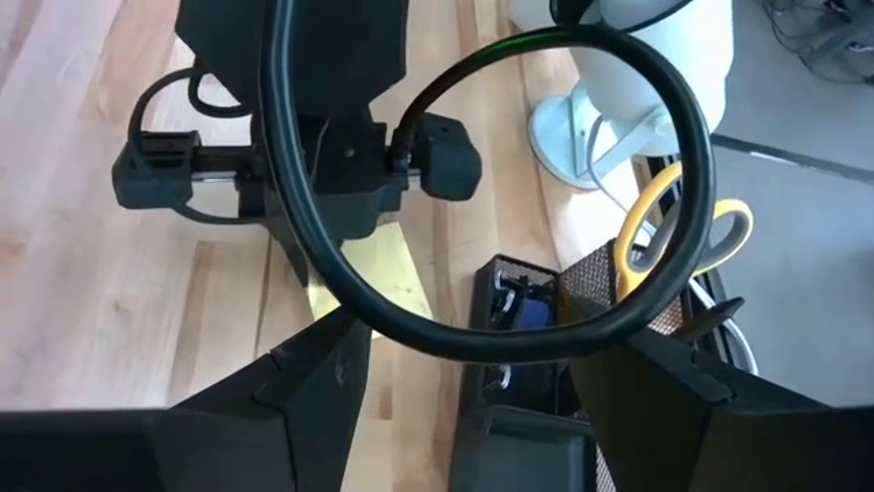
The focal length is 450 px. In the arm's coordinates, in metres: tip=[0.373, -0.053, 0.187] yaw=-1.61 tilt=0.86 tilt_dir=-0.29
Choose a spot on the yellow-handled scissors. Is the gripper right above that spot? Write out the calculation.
Yellow-handled scissors: pixel (635, 264)
Spot straight below the gripper: (365, 407)
Offset right in the image ≈ 0.135 m
Offset up in the image ≈ 0.070 m
Image right, in the arm's axes = (cos(yaw), sin(yaw)) = (cos(-1.61), sin(-1.61)) = (-0.039, -0.999)
Image up, in the arm's axes = (-sin(yaw), cos(yaw)) = (0.999, -0.039)
Move = offset right * image right + offset up * image up = 0.135 * (-0.039, -0.999) + 0.070 * (0.999, -0.039) = (0.065, -0.138) m
Goal = tip + move = (0.373, -0.053) + (0.065, -0.138) = (0.438, -0.191) m
Length of the move = sqrt(0.065^2 + (-0.138)^2) = 0.153 m
Lined up (within 0.02 m)? 0.153 >= 0.02, so no
